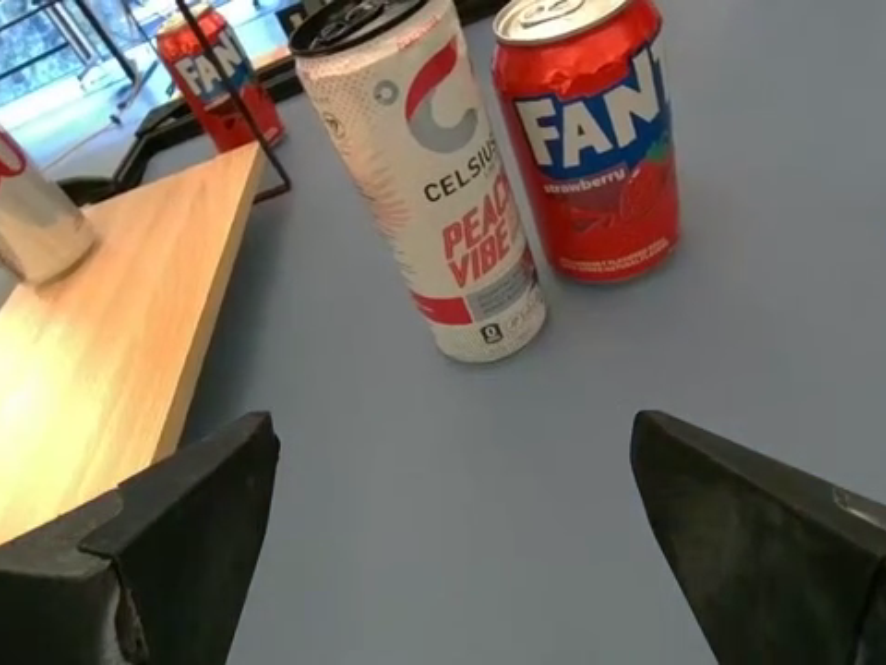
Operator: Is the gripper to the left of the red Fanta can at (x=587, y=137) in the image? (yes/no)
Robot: Yes
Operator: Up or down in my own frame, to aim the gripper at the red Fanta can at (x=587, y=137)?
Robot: Up
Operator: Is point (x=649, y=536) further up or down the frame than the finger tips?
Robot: Down
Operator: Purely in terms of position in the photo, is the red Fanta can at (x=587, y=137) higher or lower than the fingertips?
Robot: Higher
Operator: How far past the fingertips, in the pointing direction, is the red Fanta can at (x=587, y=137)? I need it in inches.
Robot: About 6.1 inches
